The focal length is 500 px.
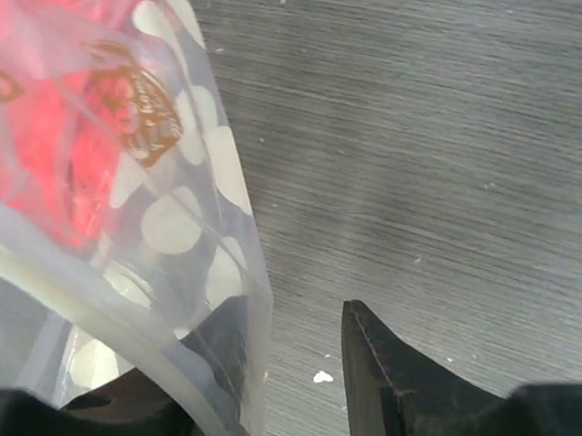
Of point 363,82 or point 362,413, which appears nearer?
point 362,413

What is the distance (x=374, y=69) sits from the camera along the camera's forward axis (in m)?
0.247

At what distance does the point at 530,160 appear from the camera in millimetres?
223

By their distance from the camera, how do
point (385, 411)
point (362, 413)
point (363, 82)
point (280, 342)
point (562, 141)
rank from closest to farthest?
point (385, 411) → point (362, 413) → point (562, 141) → point (363, 82) → point (280, 342)

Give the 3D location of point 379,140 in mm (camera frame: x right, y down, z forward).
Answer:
(43, -38, 248)

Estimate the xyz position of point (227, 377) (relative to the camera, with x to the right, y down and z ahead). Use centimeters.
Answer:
(-1.4, 3.6, 11.1)

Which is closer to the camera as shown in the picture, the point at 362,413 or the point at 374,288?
the point at 362,413

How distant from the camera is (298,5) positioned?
25.9 centimetres

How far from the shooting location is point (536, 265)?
0.225 metres

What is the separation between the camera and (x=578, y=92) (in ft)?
0.705

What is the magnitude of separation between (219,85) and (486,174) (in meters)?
0.147

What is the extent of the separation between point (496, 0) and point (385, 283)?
0.454ft

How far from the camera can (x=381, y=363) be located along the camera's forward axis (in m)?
0.091

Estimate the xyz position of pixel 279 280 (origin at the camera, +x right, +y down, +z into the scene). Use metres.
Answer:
(-0.006, 0.034, 0.272)

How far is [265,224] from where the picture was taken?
0.273m

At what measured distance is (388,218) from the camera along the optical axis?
24.8 cm

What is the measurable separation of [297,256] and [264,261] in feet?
0.062

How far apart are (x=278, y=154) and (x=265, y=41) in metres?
0.058

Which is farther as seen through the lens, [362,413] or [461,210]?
[461,210]

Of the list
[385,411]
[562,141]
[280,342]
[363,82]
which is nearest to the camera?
[385,411]

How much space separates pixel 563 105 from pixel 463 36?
54 mm

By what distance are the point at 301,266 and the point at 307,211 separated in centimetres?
2.9

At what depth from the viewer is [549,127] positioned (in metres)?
0.220
